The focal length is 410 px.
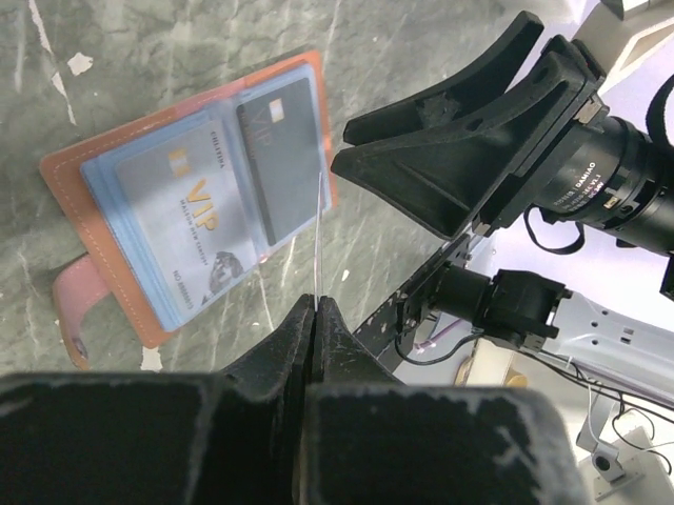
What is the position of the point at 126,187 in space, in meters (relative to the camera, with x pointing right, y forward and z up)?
(-0.086, 0.168, 0.028)

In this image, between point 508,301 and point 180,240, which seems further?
point 508,301

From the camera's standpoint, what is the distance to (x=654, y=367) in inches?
15.46

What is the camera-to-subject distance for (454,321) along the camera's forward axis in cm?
64.8

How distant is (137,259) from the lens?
0.598 feet

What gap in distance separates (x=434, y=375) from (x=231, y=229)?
57.4cm

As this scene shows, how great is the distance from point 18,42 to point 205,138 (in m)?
0.074

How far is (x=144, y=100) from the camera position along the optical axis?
171 mm

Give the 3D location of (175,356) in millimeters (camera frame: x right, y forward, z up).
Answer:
(-88, 226, -56)

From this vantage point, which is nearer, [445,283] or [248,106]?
[248,106]

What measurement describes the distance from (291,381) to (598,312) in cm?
45.6

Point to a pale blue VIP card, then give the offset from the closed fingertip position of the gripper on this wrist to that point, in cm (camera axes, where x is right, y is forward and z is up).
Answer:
[190,210], offset (-7.0, 4.5, 4.0)

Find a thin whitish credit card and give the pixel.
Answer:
(318,237)

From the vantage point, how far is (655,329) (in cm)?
41.2

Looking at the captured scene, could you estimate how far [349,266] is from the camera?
354mm

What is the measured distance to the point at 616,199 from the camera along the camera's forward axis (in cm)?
21.6

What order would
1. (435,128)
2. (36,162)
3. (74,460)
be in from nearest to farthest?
(74,460) → (36,162) → (435,128)

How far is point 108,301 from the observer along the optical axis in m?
0.184

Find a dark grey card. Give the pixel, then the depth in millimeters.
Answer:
(279, 158), 234 millimeters

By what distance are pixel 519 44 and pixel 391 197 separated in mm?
104
